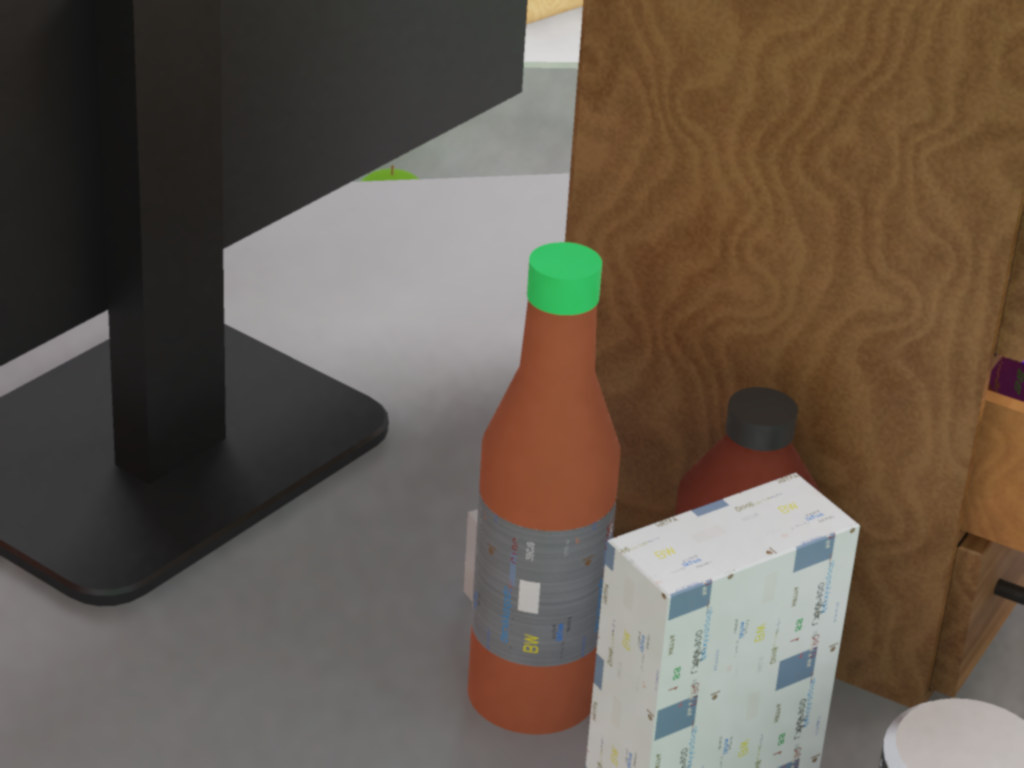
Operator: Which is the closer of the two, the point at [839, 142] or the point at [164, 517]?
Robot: The point at [839, 142].
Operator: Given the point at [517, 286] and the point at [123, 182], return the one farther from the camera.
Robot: The point at [517, 286].
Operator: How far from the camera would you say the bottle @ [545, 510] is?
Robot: Roughly 1.026 metres.
